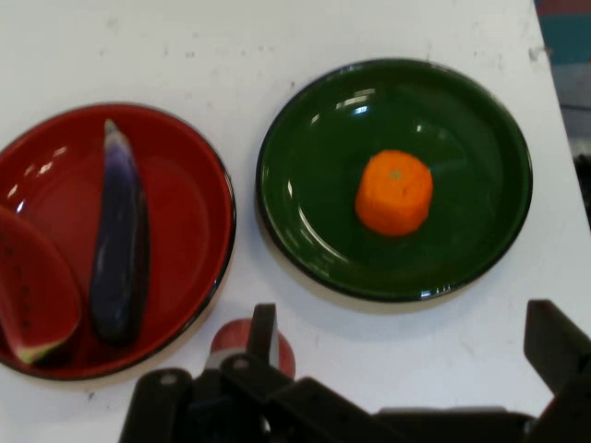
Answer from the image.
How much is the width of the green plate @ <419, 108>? 0.225 meters
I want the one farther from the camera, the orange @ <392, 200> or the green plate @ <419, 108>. the green plate
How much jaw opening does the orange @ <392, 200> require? 0.057 meters
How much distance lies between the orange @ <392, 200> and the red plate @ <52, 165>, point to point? 0.320 meters
